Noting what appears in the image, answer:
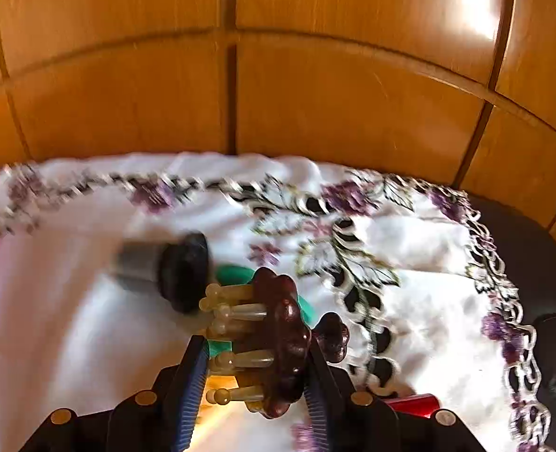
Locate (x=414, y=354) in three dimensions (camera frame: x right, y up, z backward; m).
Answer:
(0.103, -0.090, -0.181)

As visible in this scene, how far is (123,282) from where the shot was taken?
17.8cm

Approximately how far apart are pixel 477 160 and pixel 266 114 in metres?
0.35

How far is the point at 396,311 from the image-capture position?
0.21 m

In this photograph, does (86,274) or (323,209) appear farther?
(323,209)

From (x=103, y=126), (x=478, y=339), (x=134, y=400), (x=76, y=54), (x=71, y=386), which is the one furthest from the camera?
(x=103, y=126)

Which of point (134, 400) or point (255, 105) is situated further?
point (255, 105)

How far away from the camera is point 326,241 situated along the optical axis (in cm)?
25.9

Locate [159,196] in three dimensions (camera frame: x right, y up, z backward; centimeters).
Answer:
(-12.1, 3.3, -28.1)

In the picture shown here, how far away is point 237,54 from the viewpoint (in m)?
0.32

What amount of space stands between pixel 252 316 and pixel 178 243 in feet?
0.30

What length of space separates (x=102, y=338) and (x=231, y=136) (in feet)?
1.03

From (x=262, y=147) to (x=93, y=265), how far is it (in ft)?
0.91

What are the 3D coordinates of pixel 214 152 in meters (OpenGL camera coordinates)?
(-0.090, 0.109, -0.408)

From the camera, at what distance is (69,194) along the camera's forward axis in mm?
276

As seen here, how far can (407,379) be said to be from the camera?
16.7 cm

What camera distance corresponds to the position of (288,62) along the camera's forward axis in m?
0.32

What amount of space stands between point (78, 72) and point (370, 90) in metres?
0.40

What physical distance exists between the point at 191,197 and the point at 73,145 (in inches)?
10.90

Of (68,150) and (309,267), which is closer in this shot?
(309,267)

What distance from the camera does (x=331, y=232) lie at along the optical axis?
26.8 cm

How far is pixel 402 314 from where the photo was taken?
20.9 centimetres

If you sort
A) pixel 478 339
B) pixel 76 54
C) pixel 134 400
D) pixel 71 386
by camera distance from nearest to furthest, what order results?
1. pixel 134 400
2. pixel 71 386
3. pixel 478 339
4. pixel 76 54
